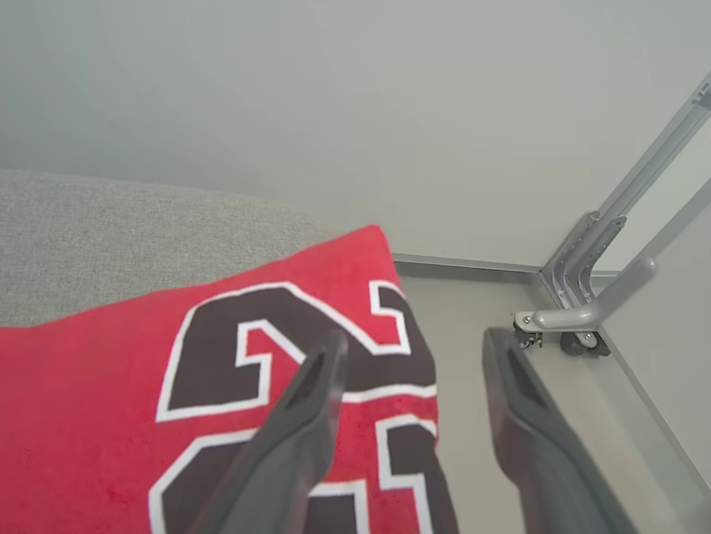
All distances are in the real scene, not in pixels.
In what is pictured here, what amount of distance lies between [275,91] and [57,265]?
0.370m

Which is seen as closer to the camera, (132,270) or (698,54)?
(132,270)

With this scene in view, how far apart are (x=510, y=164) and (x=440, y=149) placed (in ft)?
0.395

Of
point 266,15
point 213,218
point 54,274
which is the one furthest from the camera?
point 266,15

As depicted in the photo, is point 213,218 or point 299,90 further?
point 299,90

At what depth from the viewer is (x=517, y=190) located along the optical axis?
0.736m

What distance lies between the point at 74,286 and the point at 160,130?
371 mm

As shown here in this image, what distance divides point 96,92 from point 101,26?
74 mm

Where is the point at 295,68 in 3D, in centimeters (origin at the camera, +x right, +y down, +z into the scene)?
(-6.9, -23.0, 56.7)

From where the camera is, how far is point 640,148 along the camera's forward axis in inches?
27.96

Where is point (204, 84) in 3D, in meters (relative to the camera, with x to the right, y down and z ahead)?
(-0.172, -0.208, 0.567)

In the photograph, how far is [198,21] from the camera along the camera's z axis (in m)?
0.521

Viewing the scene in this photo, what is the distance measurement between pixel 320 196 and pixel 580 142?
40.5 centimetres

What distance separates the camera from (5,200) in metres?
0.319

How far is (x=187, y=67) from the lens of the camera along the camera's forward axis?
55.2 centimetres

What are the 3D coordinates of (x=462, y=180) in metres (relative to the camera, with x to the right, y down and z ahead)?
(0.164, -0.133, 0.708)

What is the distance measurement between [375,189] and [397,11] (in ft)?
0.779

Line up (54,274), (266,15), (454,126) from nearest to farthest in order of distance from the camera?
1. (54,274)
2. (266,15)
3. (454,126)

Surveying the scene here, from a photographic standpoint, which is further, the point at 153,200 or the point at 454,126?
the point at 454,126

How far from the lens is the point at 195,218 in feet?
1.156

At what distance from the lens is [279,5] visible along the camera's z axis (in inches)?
20.48

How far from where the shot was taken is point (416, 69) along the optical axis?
58.3 centimetres

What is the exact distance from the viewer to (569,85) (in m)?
0.622
